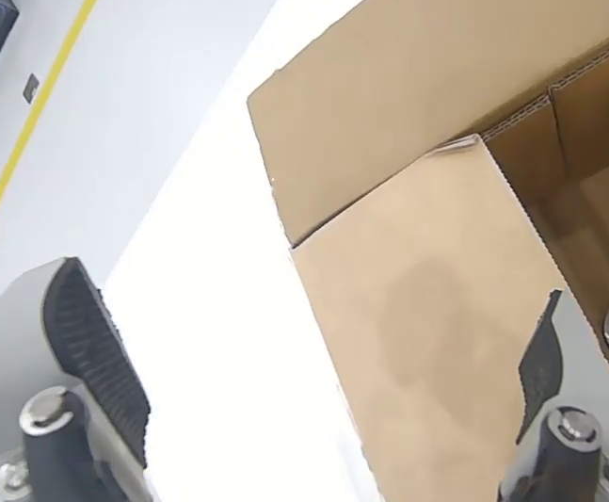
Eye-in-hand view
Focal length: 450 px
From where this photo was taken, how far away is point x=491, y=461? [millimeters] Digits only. 184
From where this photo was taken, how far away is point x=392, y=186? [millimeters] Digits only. 228
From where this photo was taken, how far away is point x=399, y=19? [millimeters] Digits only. 238
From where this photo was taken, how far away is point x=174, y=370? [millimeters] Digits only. 540
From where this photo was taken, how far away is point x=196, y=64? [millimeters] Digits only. 1539
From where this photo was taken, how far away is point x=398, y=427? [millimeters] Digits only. 208
